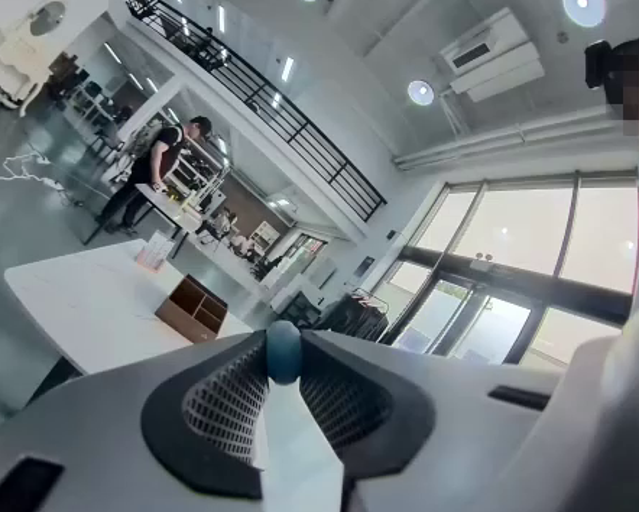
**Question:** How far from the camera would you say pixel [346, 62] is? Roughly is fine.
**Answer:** 417 centimeters

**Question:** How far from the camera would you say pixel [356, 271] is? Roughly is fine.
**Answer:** 435 centimeters

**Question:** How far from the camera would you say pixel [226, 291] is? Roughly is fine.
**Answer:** 352 centimeters

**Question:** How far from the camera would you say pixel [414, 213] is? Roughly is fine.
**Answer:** 418 centimeters

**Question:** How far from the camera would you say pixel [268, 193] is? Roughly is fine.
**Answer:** 625 centimeters

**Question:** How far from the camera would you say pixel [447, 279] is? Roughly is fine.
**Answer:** 314 centimeters

